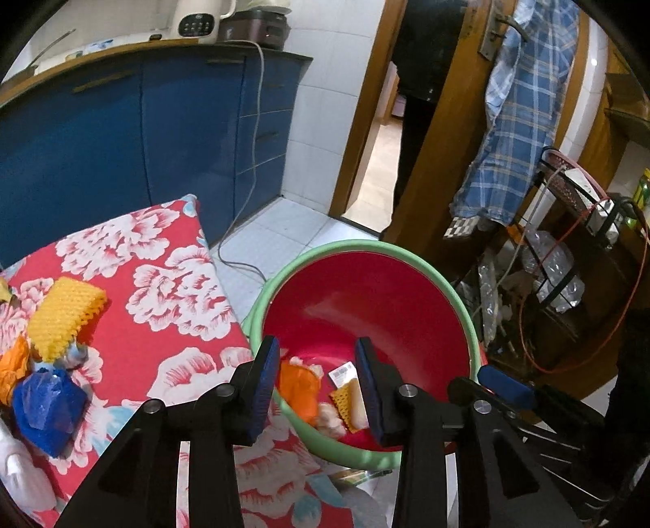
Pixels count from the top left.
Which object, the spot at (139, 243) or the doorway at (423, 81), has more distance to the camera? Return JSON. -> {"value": "doorway at (423, 81)"}
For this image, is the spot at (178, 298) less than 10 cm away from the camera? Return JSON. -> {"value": false}
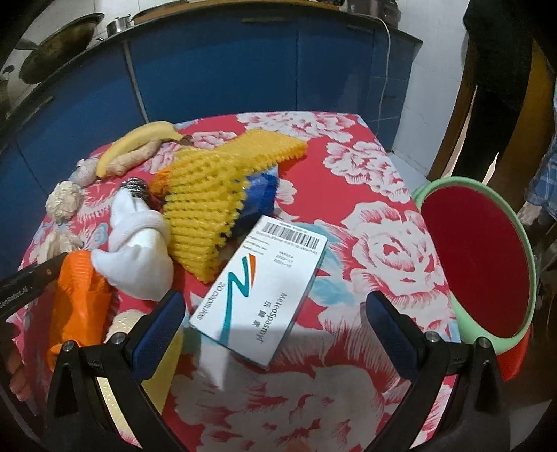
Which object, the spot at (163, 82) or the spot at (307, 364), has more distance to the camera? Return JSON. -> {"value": "spot at (163, 82)"}
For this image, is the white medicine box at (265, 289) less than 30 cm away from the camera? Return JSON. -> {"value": true}
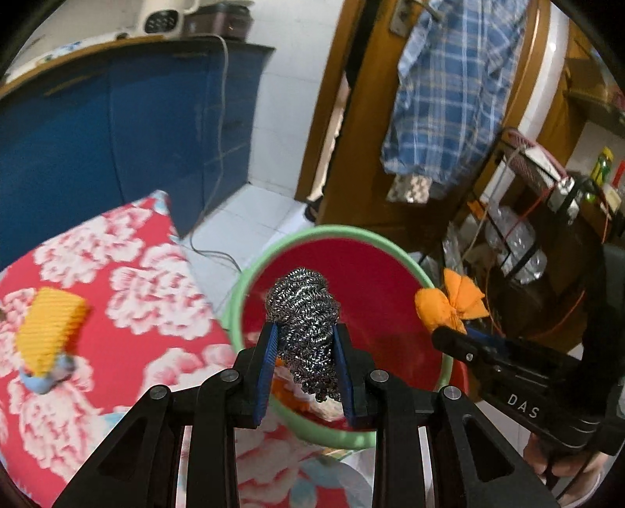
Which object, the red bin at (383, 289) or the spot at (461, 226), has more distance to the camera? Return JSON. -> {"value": "spot at (461, 226)"}
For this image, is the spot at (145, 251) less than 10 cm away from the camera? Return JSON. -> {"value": false}
